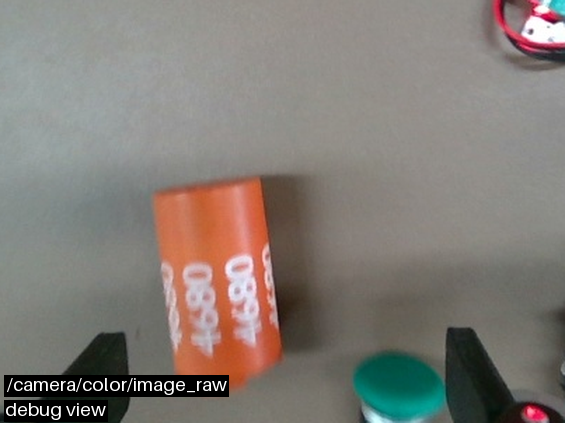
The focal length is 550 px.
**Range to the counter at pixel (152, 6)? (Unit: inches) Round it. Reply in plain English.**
I'd say 10 inches.

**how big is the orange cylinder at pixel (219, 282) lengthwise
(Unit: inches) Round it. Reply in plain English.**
Around 3 inches long.

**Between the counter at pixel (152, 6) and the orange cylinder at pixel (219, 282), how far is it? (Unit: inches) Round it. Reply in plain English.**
The distance is about 5 inches.

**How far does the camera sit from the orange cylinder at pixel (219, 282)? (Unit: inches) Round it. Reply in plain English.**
8 inches from the camera.

